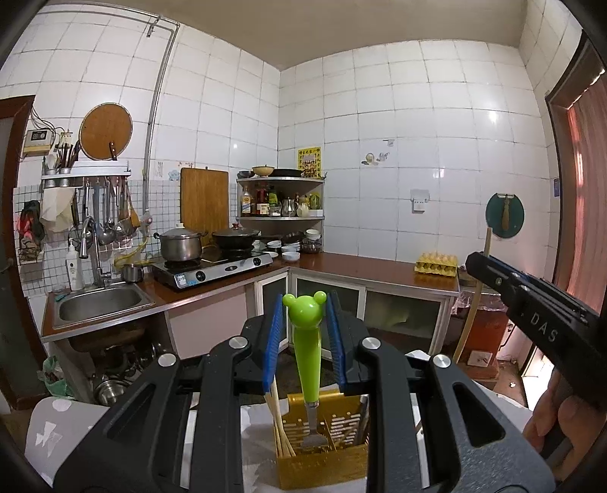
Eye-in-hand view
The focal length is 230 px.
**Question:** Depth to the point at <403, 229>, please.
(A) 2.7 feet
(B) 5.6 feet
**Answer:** (B)

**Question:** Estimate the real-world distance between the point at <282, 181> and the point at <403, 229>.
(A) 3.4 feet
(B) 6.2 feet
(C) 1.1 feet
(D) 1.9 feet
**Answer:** (A)

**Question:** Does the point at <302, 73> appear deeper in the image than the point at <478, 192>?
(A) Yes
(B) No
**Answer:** (A)

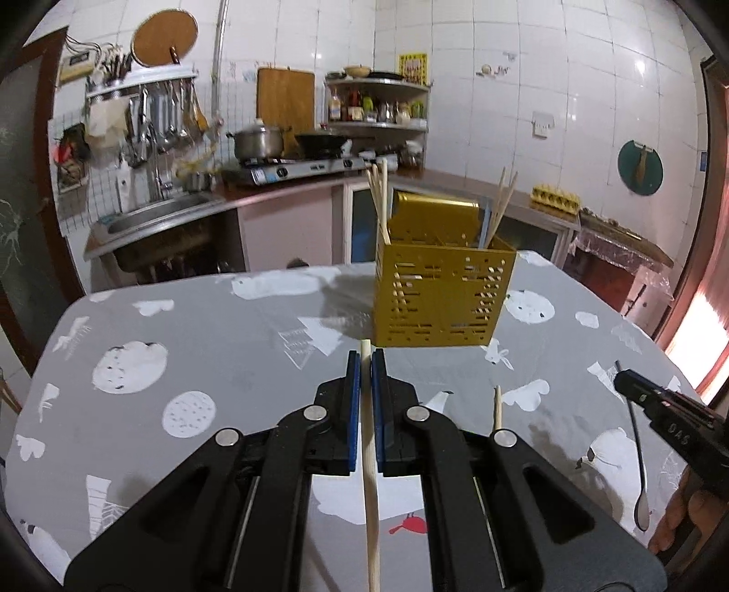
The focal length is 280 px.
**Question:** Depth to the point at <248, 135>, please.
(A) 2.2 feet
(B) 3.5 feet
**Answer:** (B)

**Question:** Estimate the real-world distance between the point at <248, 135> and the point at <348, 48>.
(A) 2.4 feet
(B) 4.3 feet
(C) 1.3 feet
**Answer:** (B)

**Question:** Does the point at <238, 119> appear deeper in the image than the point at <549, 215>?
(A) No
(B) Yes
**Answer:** (B)

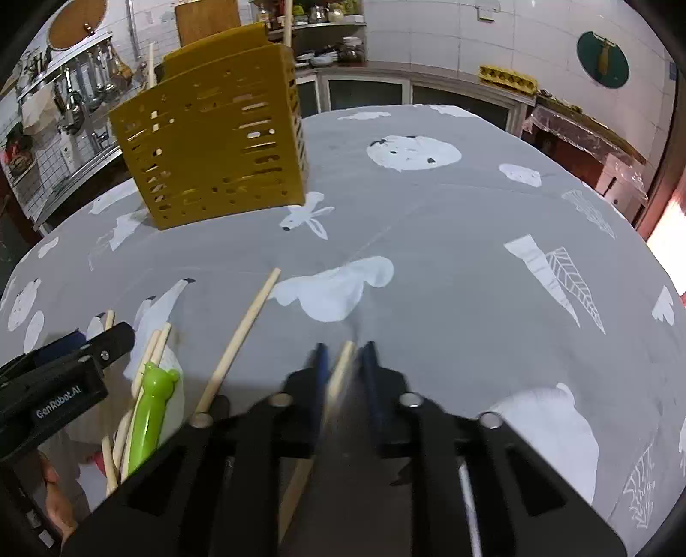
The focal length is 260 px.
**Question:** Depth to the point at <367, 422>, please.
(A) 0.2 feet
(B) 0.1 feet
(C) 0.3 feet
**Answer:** (C)

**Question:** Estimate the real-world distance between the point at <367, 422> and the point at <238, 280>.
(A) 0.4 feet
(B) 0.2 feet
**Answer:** (A)

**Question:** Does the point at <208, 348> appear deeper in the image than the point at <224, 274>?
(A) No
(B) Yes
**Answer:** (A)

